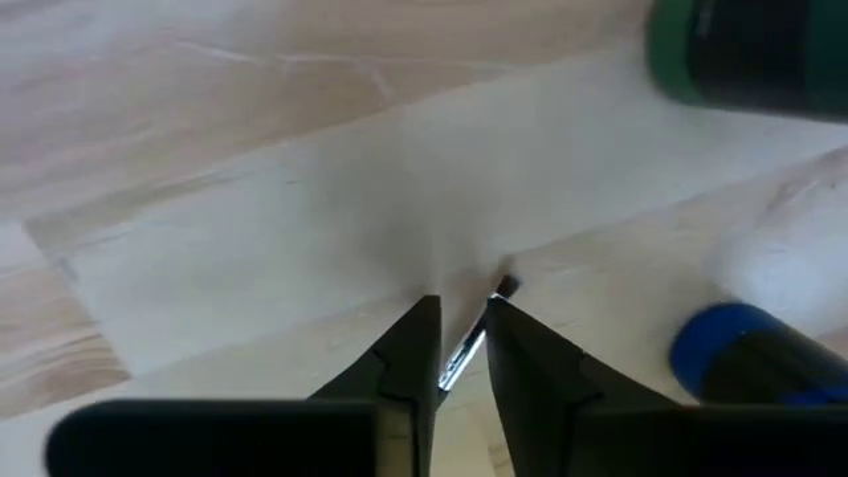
<question>Does the thin brush at (463, 357) lie closer than 40 mm to the tips of the claw? (yes/no)</question>
<answer>Yes</answer>
<question>What horizontal-and-vertical displacement aligns the gripper with the blue bottle at (742, 357)? Report lengths in millimeters. Leave out the unit. Positive means right and down.</question>
<answer>[75, 14]</answer>
